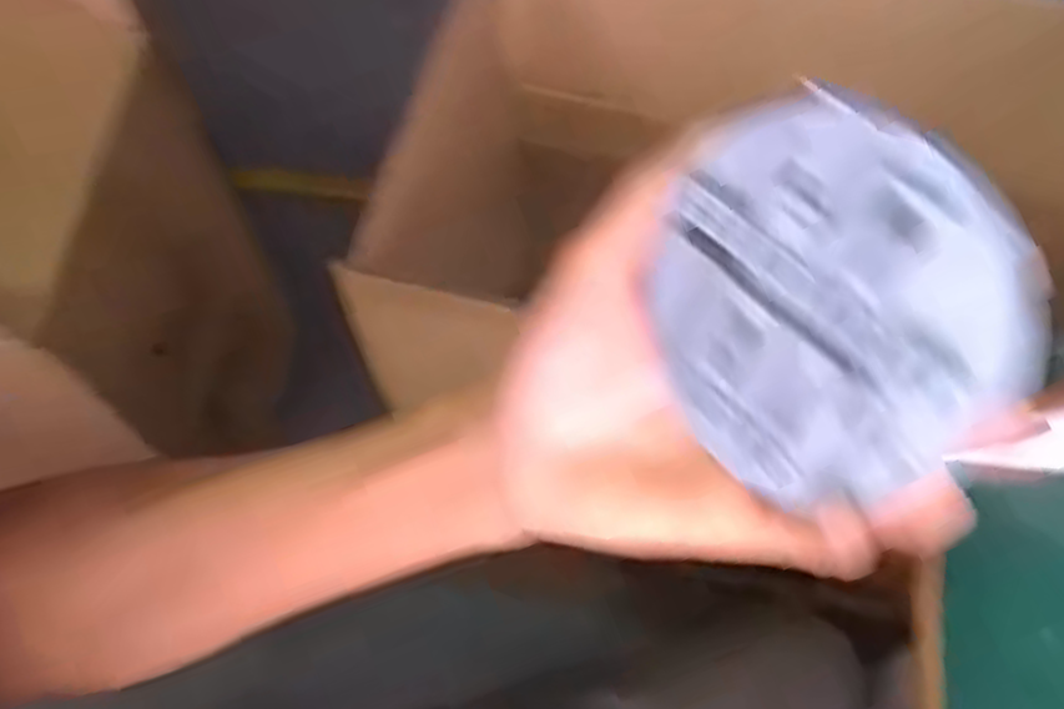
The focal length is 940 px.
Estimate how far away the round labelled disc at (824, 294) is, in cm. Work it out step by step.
Endpoints: (701, 150), (945, 462)
True span ≈ 10.0 cm
Apparent span = √((945 - 701)² + (462 - 150)²) = 396 px
Depth = focal length × true span / apparent span = 940 × 10.0 / 396 = 23.7 cm
